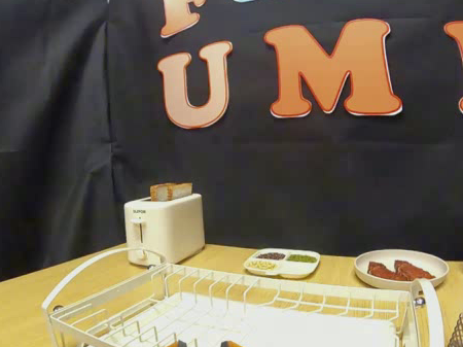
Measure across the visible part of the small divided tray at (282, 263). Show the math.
Actual span ~ 15.5 cm
Edges: (246, 260), (317, 266)
Span in pixels = sqrt((317 - 246)**2 + (266 - 260)**2) = 71 px
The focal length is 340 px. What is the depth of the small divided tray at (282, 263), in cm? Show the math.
Depth = focal length * actual span / span in pixels = 340 * 15.5 / 71 = 74.2 cm
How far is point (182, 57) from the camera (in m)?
0.998
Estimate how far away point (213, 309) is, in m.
0.499
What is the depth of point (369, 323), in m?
0.388
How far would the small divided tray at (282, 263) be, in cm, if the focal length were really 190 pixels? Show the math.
Depth = focal length * actual span / span in pixels = 190 * 15.5 / 71 = 41.5 cm
